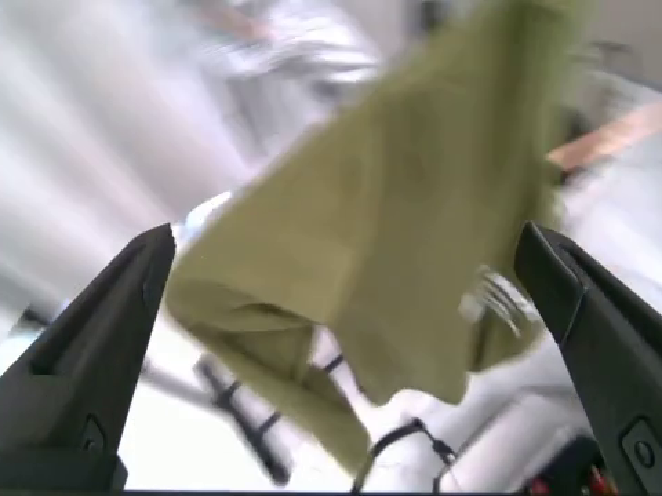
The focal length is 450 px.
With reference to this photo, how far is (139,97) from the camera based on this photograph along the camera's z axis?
1.147 m

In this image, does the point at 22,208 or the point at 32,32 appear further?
the point at 22,208

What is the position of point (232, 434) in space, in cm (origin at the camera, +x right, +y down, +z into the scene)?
(-26.3, 50.0, 118.0)

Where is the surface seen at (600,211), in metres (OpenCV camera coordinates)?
(0.774, -0.105, 1.314)

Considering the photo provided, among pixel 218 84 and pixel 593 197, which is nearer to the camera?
pixel 218 84

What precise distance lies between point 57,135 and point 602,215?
1.478 m

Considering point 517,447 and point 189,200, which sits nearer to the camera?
point 517,447

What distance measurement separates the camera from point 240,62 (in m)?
0.502

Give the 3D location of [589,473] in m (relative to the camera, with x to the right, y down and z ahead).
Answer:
(0.473, 0.414, 0.832)

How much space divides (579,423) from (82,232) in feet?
4.378

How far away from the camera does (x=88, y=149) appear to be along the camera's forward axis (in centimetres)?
113.8

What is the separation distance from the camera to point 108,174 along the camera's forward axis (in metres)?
1.228

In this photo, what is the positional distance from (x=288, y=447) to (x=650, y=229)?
1140mm

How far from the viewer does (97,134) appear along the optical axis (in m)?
1.121

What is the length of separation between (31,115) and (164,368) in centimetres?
75.6

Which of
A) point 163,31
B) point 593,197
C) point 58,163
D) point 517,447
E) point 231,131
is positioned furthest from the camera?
point 593,197

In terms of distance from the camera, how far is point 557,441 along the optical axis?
0.831 meters

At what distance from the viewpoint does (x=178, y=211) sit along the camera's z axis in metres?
1.481

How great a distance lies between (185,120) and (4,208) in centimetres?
52.2

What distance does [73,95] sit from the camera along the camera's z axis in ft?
3.350

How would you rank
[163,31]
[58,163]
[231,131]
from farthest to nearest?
1. [58,163]
2. [231,131]
3. [163,31]

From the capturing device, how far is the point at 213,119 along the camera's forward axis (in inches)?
24.06

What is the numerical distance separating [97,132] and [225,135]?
2.221 feet
